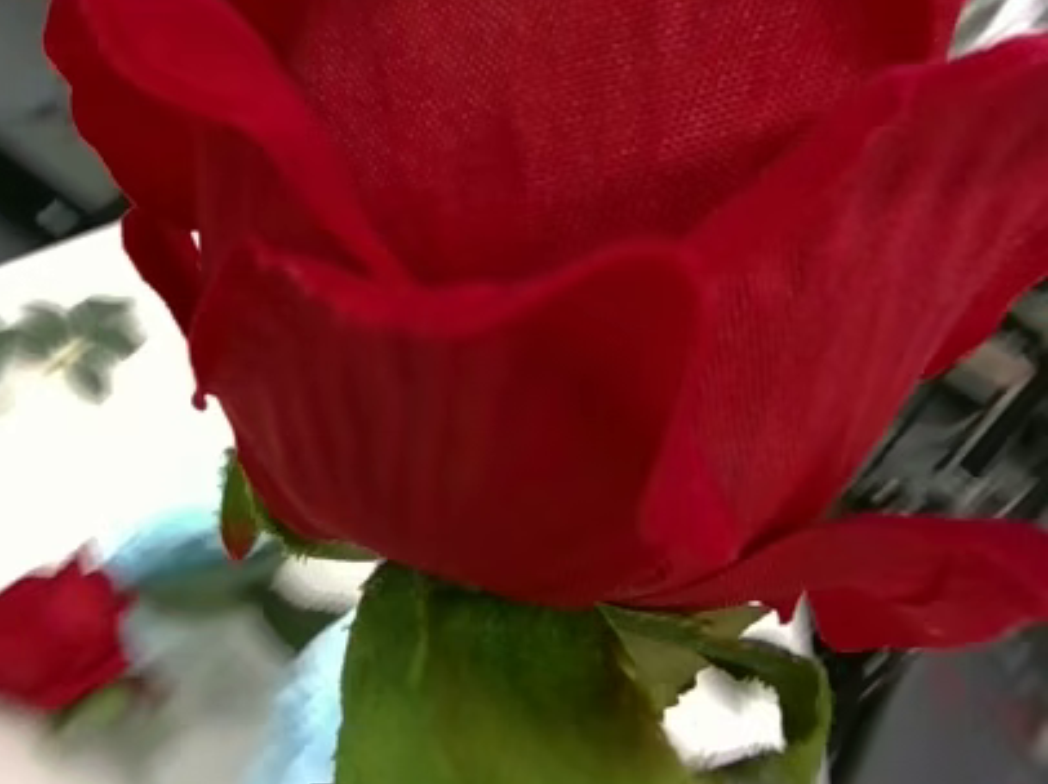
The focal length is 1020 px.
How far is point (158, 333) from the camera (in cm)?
82.5
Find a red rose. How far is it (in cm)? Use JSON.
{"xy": [52, 640], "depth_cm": 44.7}
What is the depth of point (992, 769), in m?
2.460
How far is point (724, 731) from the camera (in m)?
0.723
